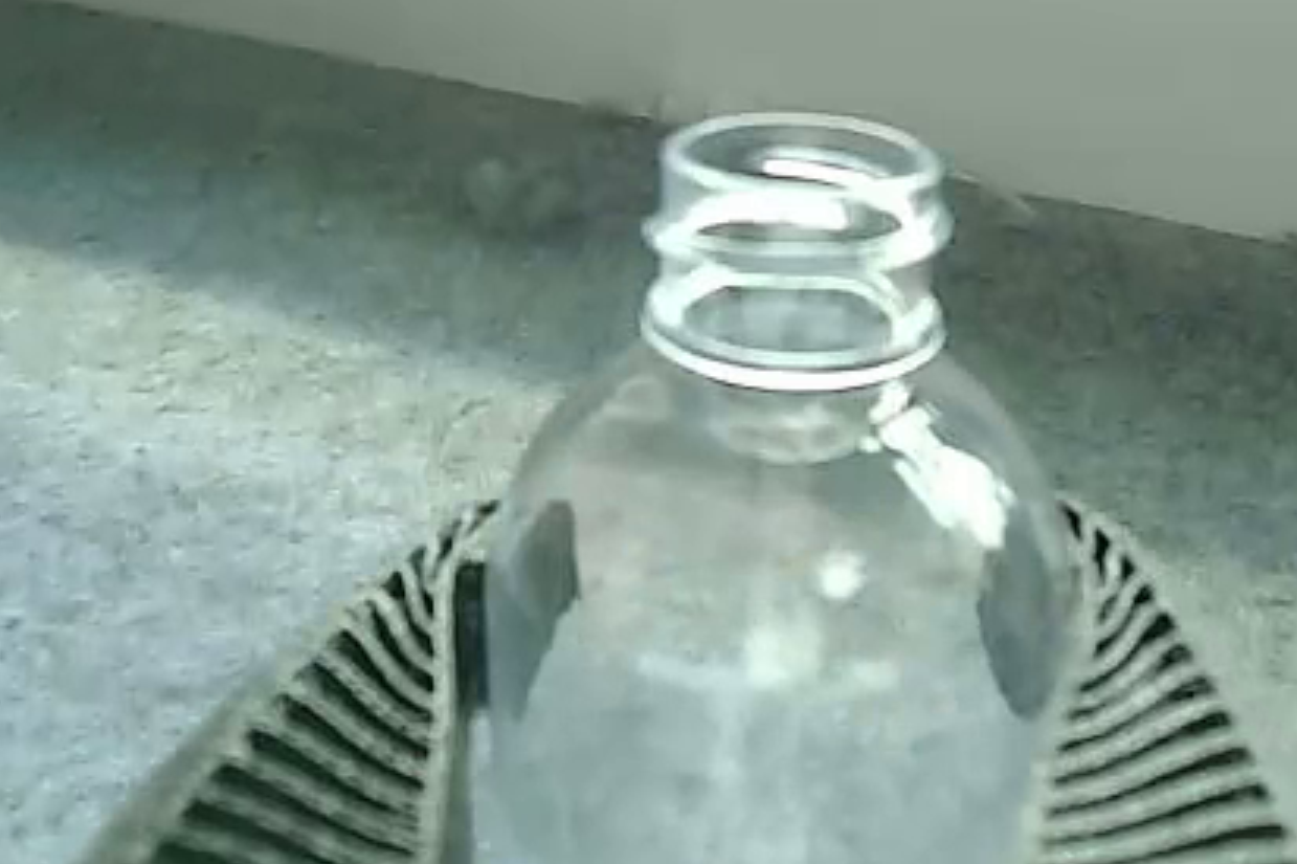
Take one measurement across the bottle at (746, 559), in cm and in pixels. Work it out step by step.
Real size: about 4.6 cm
Edges: (491, 552), (1066, 569)
Size in pixels = sqrt((1066 - 491)^2 + (569 - 552)^2) = 575 px
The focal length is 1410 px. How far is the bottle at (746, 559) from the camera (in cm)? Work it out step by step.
Distance from the camera = focal length * real size / size in pixels = 1410 * 4.6 / 575 = 11.3 cm
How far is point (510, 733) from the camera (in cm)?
11.0
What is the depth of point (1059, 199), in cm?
47.5
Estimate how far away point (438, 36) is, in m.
0.541
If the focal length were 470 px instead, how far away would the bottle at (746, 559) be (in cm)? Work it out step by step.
Distance from the camera = focal length * real size / size in pixels = 470 * 4.6 / 575 = 3.8 cm
